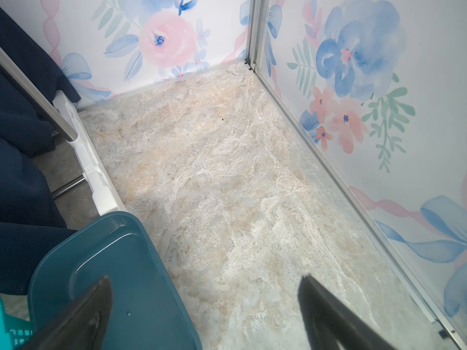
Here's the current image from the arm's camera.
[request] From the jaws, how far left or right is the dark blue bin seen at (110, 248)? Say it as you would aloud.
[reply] seven inches left
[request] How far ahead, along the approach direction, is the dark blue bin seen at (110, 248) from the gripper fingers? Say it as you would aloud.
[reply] seven inches
